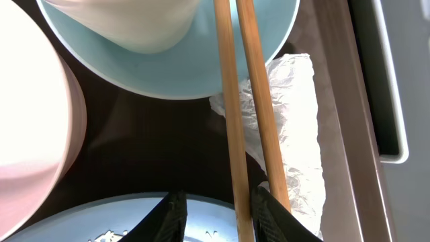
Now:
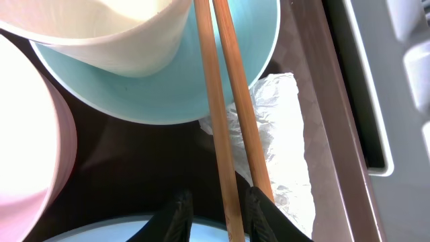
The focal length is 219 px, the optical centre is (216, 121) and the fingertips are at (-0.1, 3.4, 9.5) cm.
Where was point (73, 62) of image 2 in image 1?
[82, 30]
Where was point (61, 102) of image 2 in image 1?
[71, 77]
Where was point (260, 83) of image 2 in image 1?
[275, 63]
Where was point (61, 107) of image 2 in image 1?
[72, 83]
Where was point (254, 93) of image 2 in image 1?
[269, 73]
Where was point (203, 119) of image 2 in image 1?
[214, 99]
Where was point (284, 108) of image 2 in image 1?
[299, 90]
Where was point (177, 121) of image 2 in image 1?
[187, 97]
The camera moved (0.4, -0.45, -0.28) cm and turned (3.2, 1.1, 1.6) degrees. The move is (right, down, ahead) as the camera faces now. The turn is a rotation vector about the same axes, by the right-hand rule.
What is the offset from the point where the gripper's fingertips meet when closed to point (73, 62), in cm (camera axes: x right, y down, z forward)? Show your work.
Same point in image 1: (82, 30)
Lens distortion: small, but the point shifts too little to triangulate reliably
Depth by eye ≈ 9.8 cm
Right of the camera = (x − centre x) × depth ÷ focal length = (73 − 216) × 9.8 ÷ 219 = -6.4 cm
Down from the camera = (y − centre y) × depth ÷ focal length = (62 − 121) × 9.8 ÷ 219 = -2.6 cm
From the fingertips = (right, down, depth) − fingertips = (-6.4, -2.6, 9.8) − (-0.1, 3.4, 9.5) = (-6.3, -6.0, 0.3) cm
Between the fingers? no
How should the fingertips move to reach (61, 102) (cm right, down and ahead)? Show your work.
Same point in image 1: (71, 77)
Lens distortion: small
Without the rotation = (71, 77) rotated by (-3.2, -1.1, -1.6) degrees = (65, 93)
Parallax in y = 93 − 102 = -9 px, too small to triangulate
Depth by eye ≈ 11.2 cm
Right of the camera ≈ -8.1 cm
Down from the camera ≈ -1.0 cm
From the fingertips = (right, down, depth) − fingertips = (-8.1, -1.0, 11.2) − (-0.1, 3.4, 9.5) = (-8.0, -4.4, 1.7) cm
Between the fingers? no
